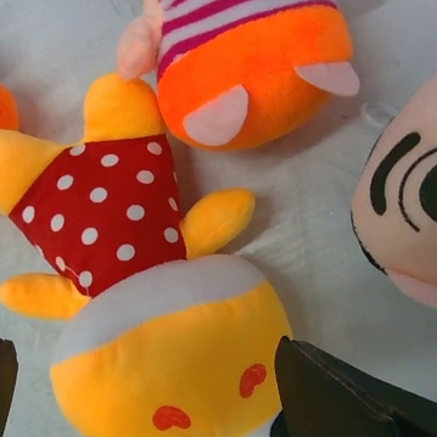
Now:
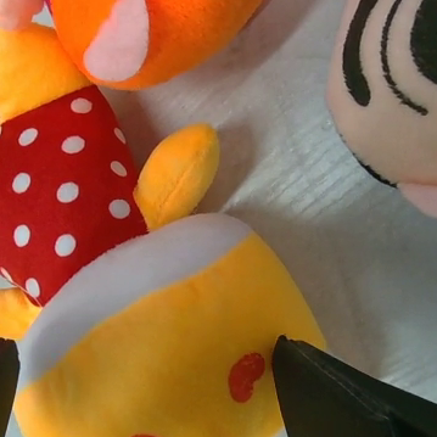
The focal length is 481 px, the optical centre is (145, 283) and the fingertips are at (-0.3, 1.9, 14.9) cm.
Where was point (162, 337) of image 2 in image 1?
[202, 338]
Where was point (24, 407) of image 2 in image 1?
[71, 372]
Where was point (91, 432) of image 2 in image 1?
[130, 398]
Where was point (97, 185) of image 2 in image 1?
[158, 213]
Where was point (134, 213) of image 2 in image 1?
[180, 241]
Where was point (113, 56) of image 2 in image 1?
[210, 128]
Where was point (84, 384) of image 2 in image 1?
[133, 360]
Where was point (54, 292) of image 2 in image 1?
[106, 287]
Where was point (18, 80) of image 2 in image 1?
[115, 116]
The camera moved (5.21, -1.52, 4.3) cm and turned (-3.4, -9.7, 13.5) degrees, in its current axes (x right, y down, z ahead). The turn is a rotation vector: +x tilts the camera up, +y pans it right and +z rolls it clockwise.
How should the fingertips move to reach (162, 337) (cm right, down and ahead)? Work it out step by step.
In image 1: (202, 338)
Lens distortion: small
With the camera's turn undone = (202, 338) rotated by (3.4, 9.7, -13.5) degrees = (294, 286)
Disparity in x = 294 - 162 = 132 px
Pixels from centre = 294 - 145 = 149 px
Depth = (focal length * move right - pixels from centre * move ahead) / disparity = (481 * 5.21 - 149 * 4.3) / 132 = (2506.01 - 640.7) / 132 = 1865.31 / 132 = 14.1 cm
Right of the camera = (x - centre x) * depth / focal length = (162 - 145) * 14.1 / 481 = 0.5 cm
Down from the camera = (y - centre y) * depth / focal length = (337 - 283) * 14.1 / 481 = 1.6 cm
From the fingertips = (right, down, depth) - fingertips = (0.5, 1.6, 14.1) - (-0.3, 1.9, 14.9) = (0.8, -0.3, -0.8) cm
If I closed now, would that point be between the fingertips? yes
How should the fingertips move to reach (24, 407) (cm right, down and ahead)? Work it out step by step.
In image 1: (71, 372)
Lens distortion: small
With the camera's turn undone = (71, 372) rotated by (3.4, 9.7, -13.5) degrees = (172, 347)
Disparity in x = 172 - 24 = 148 px
Pixels from centre = 172 - 145 = 27 px
Depth = (focal length * move right - pixels from centre * move ahead) / disparity = (481 * 5.21 - 27 * 4.3) / 148 = (2506.01 - 116.1) / 148 = 2389.91 / 148 = 16.1 cm
Right of the camera = (x - centre x) * depth / focal length = (24 - 145) * 16.1 / 481 = -4.1 cm
Down from the camera = (y - centre y) * depth / focal length = (407 - 283) * 16.1 / 481 = 4.2 cm
From the fingertips = (right, down, depth) - fingertips = (-4.1, 4.2, 16.1) - (-0.3, 1.9, 14.9) = (-3.8, 2.3, 1.2) cm
If I closed now, would that point be between the fingertips? no
